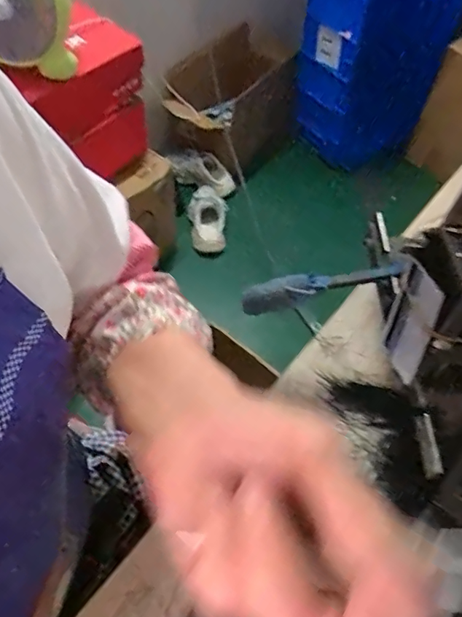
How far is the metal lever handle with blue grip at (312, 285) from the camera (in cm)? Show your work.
Edges: (241, 302), (402, 267)
True size ≈ 14.8 cm
Apparent size = √((402 - 241)² + (302 - 267)²) = 165 px
Focal length ≈ 490 px
Distance = focal length · true size / apparent size = 490 · 14.8 / 165 = 44.0 cm
